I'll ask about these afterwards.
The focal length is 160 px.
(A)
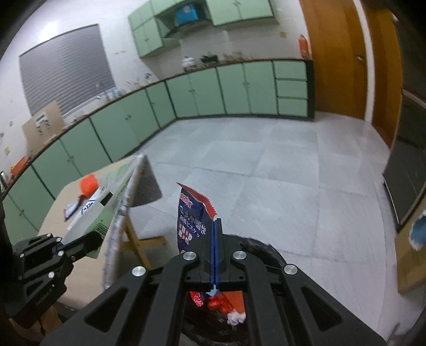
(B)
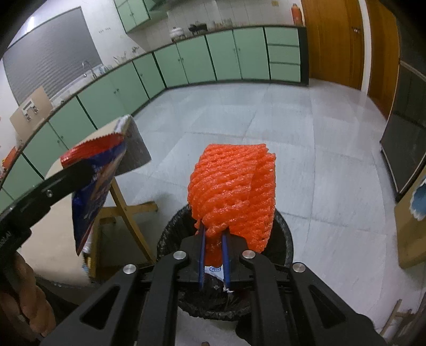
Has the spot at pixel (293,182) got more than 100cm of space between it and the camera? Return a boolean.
False
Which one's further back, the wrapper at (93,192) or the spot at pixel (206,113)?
The spot at pixel (206,113) is deeper.
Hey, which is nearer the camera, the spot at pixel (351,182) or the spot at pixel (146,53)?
The spot at pixel (351,182) is in front.
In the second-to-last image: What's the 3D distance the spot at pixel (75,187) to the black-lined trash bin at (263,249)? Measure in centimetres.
~81.1cm
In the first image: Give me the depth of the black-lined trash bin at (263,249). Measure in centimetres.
I'd say 42.8cm.
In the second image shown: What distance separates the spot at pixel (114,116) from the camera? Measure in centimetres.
167.2cm, roughly.
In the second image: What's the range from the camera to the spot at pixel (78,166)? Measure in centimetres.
About 8.7cm.
